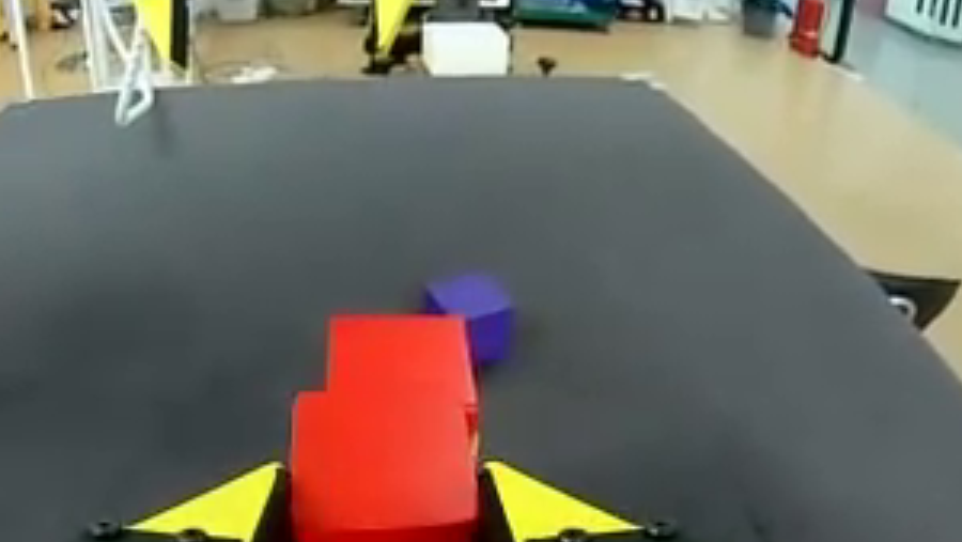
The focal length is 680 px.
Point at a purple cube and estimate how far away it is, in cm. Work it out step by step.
Location: (469, 296)
Edges: (449, 280), (508, 347)
Span in pixels = √((508 − 449)² + (347 − 280)²) = 89 px
Physical span ≈ 4.2 cm
Depth = focal length × physical span ÷ span in pixels = 680 × 4.2 ÷ 89 = 32.1 cm
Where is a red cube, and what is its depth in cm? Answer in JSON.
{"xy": [383, 489], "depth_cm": 10.1}
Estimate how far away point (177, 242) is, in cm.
39.3
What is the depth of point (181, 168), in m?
0.474
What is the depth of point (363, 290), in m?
0.358
